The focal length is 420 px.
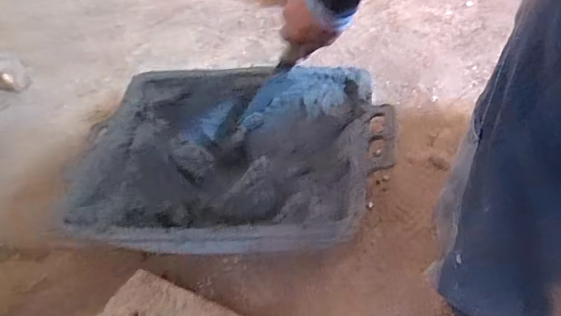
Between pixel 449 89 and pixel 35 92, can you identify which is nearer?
pixel 449 89

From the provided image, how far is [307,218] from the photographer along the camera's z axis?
53.6 centimetres

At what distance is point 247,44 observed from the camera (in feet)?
3.614

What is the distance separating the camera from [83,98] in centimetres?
105.0

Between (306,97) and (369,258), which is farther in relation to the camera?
(306,97)

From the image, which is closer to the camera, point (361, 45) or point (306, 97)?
point (306, 97)

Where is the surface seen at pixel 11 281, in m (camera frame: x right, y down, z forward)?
(-0.412, 0.197, 0.724)

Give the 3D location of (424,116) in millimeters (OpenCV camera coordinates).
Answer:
(282, -81, 778)

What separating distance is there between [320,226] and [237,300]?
189 millimetres

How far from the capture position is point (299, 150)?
2.318 feet

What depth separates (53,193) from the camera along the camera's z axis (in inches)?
33.34

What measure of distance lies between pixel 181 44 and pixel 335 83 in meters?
0.568

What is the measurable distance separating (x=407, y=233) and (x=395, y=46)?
51.9 centimetres

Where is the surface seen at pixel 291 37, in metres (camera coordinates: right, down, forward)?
(0.021, -0.177, 0.634)

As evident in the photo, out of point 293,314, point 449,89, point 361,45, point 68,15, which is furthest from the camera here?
point 68,15

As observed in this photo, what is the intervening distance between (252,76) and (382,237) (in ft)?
1.186

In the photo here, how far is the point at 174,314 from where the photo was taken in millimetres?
555

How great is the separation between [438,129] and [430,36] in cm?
33.3

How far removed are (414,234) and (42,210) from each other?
2.127ft

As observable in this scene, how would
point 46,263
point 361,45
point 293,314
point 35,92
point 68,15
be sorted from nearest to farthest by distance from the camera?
point 293,314, point 46,263, point 361,45, point 35,92, point 68,15

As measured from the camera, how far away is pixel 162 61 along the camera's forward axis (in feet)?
3.620

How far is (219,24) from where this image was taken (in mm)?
1200

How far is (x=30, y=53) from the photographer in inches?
48.26
